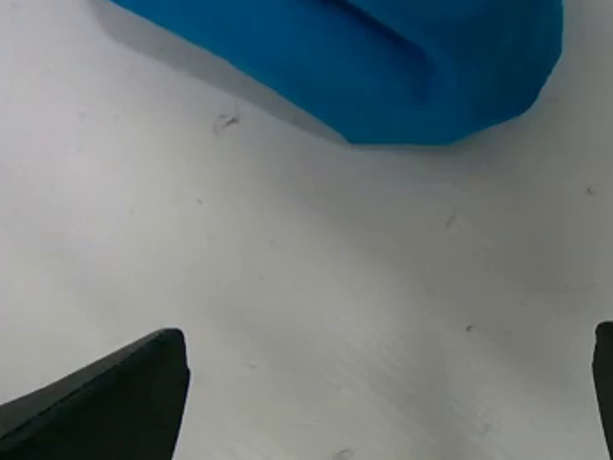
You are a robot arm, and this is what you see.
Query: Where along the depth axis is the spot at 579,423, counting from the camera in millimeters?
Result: 227 millimeters
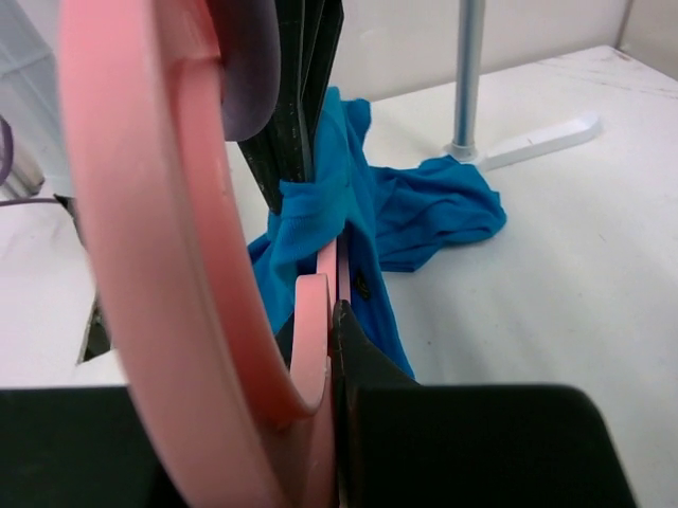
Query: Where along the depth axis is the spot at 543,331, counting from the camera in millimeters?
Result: 368 millimeters
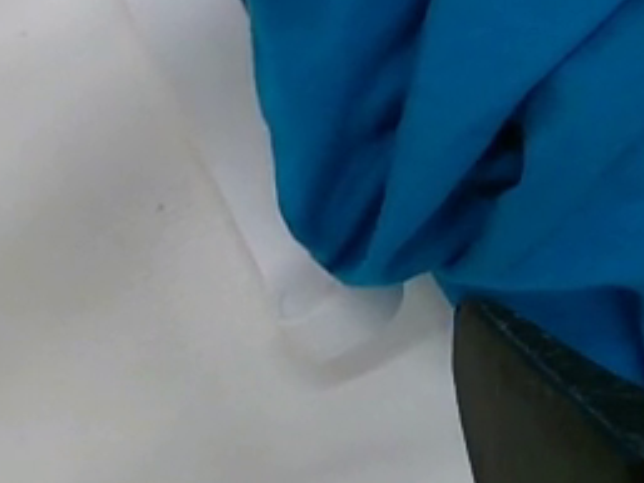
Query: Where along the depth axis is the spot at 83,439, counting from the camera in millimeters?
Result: 286 millimeters
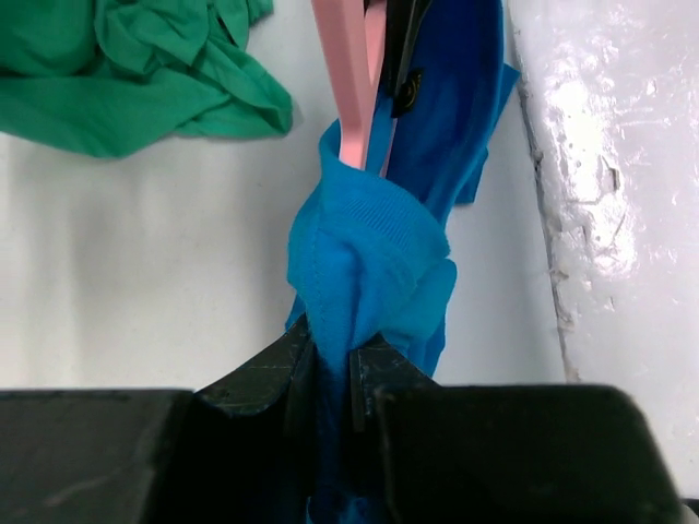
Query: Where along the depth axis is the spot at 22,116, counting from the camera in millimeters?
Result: 391 millimeters
